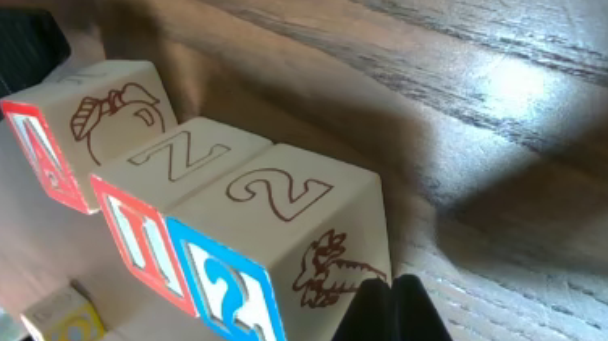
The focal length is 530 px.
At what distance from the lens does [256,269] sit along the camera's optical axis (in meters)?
0.088

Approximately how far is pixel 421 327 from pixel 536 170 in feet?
0.093

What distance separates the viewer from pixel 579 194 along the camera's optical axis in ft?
0.234

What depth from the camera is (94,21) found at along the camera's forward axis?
0.501 ft

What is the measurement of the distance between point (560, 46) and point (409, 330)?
0.144ft

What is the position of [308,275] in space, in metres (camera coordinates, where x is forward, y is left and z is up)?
(0.093, -0.001, -0.018)

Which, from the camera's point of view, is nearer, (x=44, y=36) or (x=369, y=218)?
(x=369, y=218)

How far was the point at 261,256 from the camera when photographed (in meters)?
0.088

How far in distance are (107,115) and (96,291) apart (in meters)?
0.219

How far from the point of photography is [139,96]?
0.138m

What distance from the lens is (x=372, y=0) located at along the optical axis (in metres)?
0.080

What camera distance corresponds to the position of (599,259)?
0.074 meters

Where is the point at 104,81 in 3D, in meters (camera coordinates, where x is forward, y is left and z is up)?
(0.134, 0.047, 0.022)

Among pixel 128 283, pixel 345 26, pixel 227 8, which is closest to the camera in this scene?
pixel 345 26

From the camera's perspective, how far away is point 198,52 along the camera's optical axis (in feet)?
0.403

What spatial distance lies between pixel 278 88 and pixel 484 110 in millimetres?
46

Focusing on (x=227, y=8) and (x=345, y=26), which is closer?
(x=345, y=26)

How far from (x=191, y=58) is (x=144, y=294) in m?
0.157

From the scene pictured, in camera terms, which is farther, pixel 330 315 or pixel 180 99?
pixel 180 99

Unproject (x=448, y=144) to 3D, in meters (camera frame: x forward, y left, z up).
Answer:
(0.084, -0.024, 0.004)

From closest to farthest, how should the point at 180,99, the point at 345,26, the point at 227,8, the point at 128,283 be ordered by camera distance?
the point at 345,26
the point at 227,8
the point at 180,99
the point at 128,283

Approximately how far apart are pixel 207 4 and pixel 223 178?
3.7 centimetres

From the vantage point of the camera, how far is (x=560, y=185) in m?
0.073
